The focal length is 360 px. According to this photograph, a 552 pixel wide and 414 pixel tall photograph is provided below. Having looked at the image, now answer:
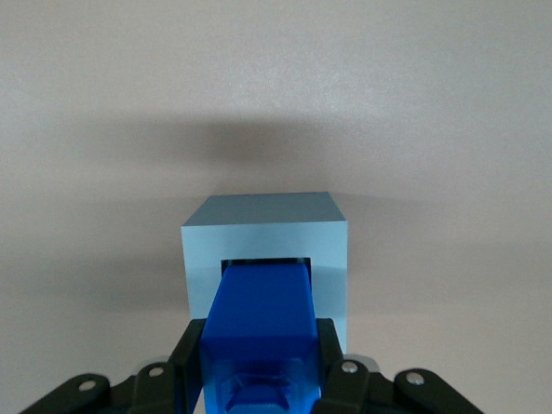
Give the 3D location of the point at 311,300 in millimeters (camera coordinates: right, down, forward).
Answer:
(16, 41, 159)

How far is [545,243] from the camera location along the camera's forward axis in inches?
10.99

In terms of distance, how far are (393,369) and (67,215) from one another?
296 millimetres

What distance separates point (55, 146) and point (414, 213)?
0.274 meters

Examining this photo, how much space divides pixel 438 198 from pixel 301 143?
0.375ft

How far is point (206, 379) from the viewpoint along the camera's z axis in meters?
0.131

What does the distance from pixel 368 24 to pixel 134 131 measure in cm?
18.2

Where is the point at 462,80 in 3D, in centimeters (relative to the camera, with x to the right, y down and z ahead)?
(13.4, -9.1, 25.1)

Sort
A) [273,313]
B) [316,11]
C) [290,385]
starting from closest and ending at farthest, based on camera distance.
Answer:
[290,385]
[273,313]
[316,11]

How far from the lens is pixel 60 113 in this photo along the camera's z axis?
260 millimetres

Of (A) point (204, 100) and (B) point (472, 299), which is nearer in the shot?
(A) point (204, 100)

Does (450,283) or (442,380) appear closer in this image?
(442,380)

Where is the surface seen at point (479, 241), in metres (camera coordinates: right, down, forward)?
(0.162, 0.027, 0.279)

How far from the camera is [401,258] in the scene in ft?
0.929

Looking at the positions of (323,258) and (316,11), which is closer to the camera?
(323,258)

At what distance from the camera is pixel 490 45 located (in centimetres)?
24.5

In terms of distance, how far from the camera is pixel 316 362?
0.422 ft

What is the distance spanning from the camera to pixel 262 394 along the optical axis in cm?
12.0

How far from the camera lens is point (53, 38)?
0.814ft

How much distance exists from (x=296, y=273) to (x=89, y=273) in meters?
0.192

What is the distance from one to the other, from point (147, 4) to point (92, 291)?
0.723 feet

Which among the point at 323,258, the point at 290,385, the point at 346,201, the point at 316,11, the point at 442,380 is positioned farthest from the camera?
the point at 346,201

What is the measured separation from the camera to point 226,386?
0.129 metres
